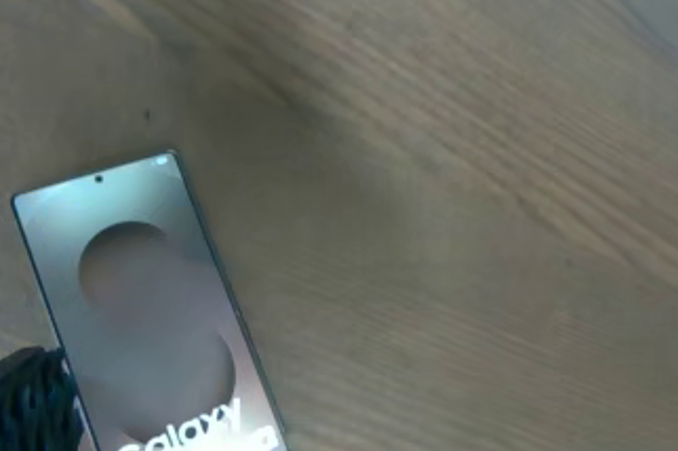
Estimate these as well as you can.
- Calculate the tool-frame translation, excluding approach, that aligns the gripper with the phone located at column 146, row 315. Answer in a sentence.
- In the end effector's frame, pointing the fingers straight at the phone located at column 146, row 315 calls for a shift of 12.8 cm left and 13.6 cm down.
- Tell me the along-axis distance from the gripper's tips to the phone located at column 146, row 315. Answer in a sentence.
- The axial distance from the jaws to the phone located at column 146, row 315 is 17.9 cm.
